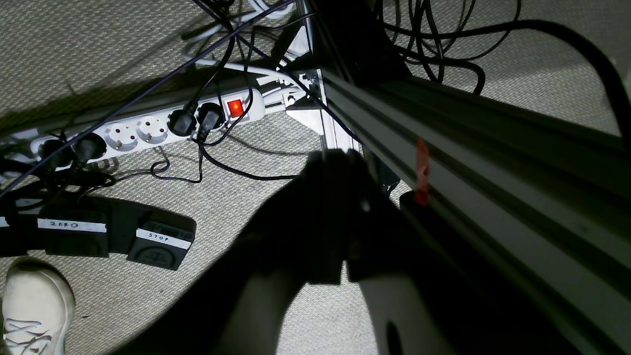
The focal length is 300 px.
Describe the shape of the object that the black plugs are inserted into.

It is a long, narrow bar with a roughly rectangular outline.

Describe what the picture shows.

A white power strip with black plugs and a lit red switch lies on a grey carpet among tangled cables, with black boxes bearing white labels, part of a light-coloured shoe, and dark gripper parts also in view.

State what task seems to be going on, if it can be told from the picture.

The task isn't clear from this picture, though the camera is pointed at an area of cables and plugs.

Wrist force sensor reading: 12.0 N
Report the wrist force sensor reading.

12.0 N

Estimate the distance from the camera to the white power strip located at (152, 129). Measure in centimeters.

46.8 centimeters

